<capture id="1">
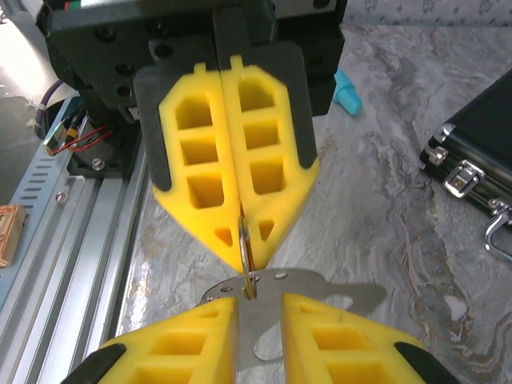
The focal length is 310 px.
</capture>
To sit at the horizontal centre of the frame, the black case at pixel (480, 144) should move left.
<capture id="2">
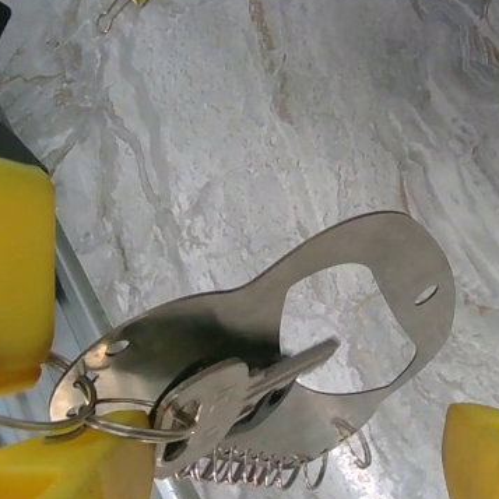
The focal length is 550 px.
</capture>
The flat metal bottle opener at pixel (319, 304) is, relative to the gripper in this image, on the right.
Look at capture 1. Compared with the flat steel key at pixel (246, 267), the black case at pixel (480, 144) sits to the right in the photo.
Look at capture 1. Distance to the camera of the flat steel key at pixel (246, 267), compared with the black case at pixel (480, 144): closer.
